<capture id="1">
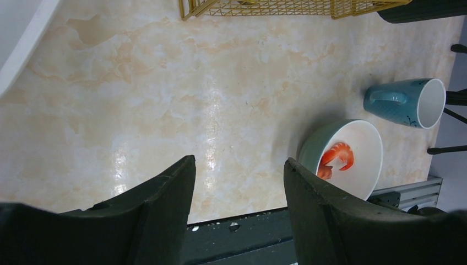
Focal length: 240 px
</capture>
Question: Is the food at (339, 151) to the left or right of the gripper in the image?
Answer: Right

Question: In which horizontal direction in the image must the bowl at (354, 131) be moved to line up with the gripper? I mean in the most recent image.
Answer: Left

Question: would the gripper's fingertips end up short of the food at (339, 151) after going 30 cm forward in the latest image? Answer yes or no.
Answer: No

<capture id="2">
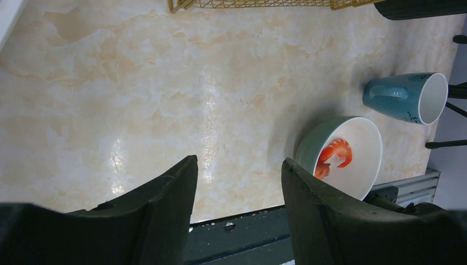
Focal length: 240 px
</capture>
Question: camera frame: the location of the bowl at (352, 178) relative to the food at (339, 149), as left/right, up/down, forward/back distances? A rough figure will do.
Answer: Right 2 cm, down 5 cm, forward 0 cm

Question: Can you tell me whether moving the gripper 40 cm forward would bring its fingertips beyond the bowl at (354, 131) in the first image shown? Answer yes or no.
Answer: Yes

